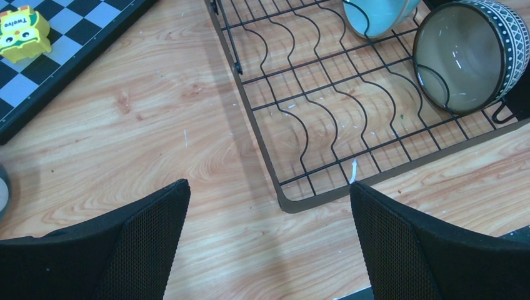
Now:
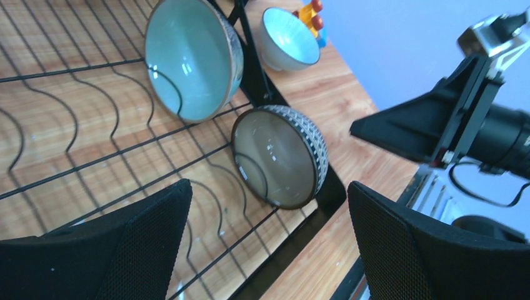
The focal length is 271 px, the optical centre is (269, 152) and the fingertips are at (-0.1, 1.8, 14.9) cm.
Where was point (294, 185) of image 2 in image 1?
[475, 92]
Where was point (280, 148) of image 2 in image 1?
[467, 52]
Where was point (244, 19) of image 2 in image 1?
out of view
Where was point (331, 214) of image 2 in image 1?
[523, 124]
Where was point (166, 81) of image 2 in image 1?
[357, 10]
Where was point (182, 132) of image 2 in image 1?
[366, 50]
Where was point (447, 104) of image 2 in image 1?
out of view
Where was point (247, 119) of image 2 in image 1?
[433, 19]
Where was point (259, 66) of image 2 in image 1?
out of view
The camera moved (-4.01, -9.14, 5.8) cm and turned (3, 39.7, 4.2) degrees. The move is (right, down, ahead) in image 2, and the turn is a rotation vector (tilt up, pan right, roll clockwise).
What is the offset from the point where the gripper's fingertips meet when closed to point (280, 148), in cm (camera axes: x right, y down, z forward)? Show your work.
In image 1: (467, 52)
Lens distortion: small
Corrected for the turn = (467, 52) rotated by (-3, -39.7, -4.2) degrees = (246, 80)
Disparity in y = 80 - 148 = -68 px
Pixels from centre = 80 - 152 = -72 px
Depth = (focal length · move down - pixels from centre · move ahead) / disparity = (271 · (-9.14) - (-72) · 5.8) / (-68) = (-2476.94 - (-417.6)) / (-68) = -2059.34 / (-68) = 30.3 cm
Right of the camera = (x - centre x) · depth / focal length = (280 - 269) · 30.3 / 271 = 1.2 cm
Down from the camera = (y - centre y) · depth / focal length = (148 - 152) · 30.3 / 271 = -0.4 cm
Offset = (right, down, depth) - fingertips = (1.2, -0.4, 30.3) - (-0.1, 1.8, 14.9) = (1.3, -2.2, 15.4) cm
Would the fingertips close on that exact spot? no
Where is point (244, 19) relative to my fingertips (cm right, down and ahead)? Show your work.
In image 1: out of view, so can't triangulate
Estimated depth ≈ 30.3 cm
Right of the camera ≈ -2.8 cm
Down from the camera ≈ -15.1 cm
Offset = (right, down, depth) - fingertips = (-2.8, -15.1, 30.3) - (-0.1, 1.8, 14.9) = (-2.7, -16.9, 15.4) cm
Would the fingertips close on that exact spot? no
